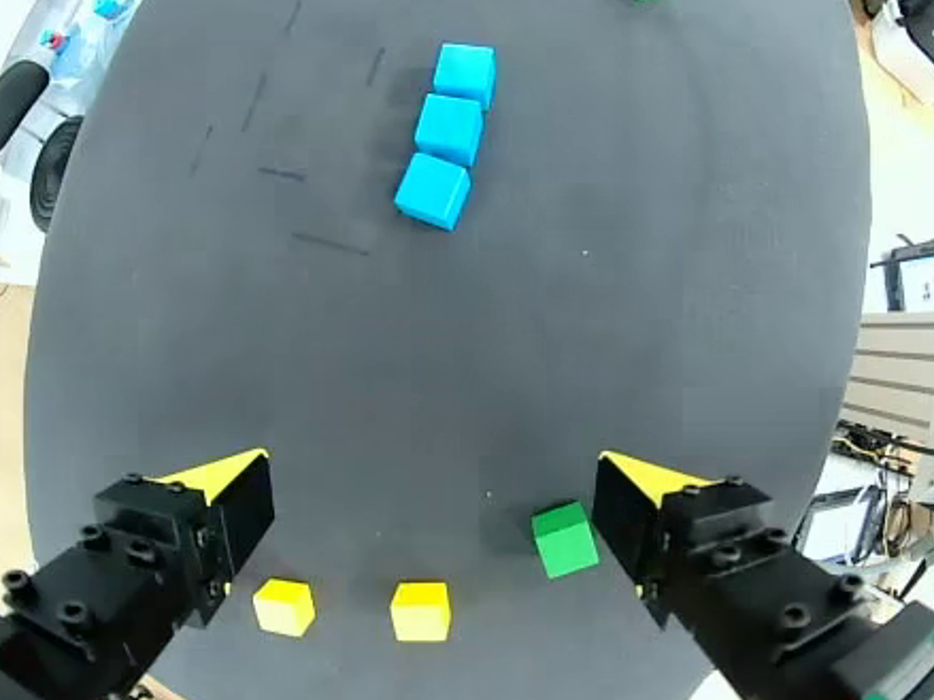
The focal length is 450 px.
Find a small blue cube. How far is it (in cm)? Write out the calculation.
Position in the image: (432, 194)
Opposite edges: (402, 178), (463, 203)
Size in the image = sqrt((463 - 402)**2 + (203 - 178)**2) = 66 px
True size ~ 3.5 cm
Depth = focal length * true size / size in the image = 450 * 3.5 / 66 = 23.9 cm
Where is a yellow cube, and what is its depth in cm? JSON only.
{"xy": [422, 613], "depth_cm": 21.3}
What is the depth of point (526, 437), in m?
0.243
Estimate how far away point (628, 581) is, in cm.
22.6
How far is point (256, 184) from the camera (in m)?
0.279
